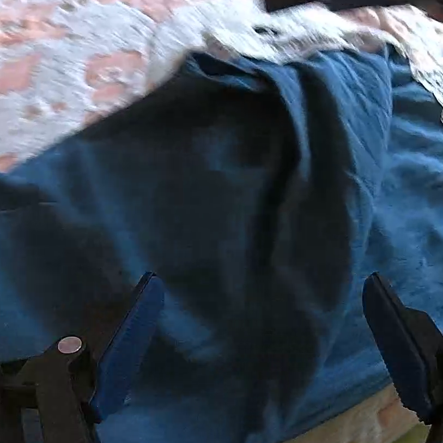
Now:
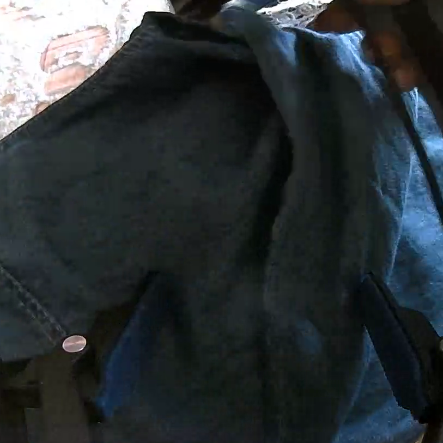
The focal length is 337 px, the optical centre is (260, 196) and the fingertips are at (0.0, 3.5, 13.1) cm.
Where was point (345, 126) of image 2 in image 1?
[335, 142]
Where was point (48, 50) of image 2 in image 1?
[90, 67]
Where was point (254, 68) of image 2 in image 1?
[265, 98]
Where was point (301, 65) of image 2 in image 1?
[305, 95]
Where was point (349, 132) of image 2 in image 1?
[338, 147]
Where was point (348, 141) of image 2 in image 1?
[337, 155]
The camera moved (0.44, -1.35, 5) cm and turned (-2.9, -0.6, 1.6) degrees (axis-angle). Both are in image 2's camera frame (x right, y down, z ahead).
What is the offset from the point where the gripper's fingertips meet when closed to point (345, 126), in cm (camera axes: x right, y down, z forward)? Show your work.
In image 1: (335, 142)
Lens distortion: too large to triangulate
Depth ≈ 13.9 cm
Right of the camera = (x - centre x) * depth / focal length = (345 - 260) * 13.9 / 337 = 3.5 cm
Down from the camera = (y - centre y) * depth / focal length = (126 - 196) * 13.9 / 337 = -2.9 cm
Offset = (right, down, depth) - fingertips = (3.5, -2.9, 13.9) - (0.0, 3.5, 13.1) = (3.5, -6.4, 0.8) cm
Between the fingers? no
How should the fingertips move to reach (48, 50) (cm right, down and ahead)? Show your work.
In image 1: (90, 67)
Lens distortion: too large to triangulate
Depth ≈ 17.6 cm
Right of the camera ≈ -14.1 cm
Down from the camera ≈ -9.7 cm
Offset = (right, down, depth) - fingertips = (-14.1, -9.7, 17.6) - (0.0, 3.5, 13.1) = (-14.1, -13.2, 4.5) cm
Between the fingers? no
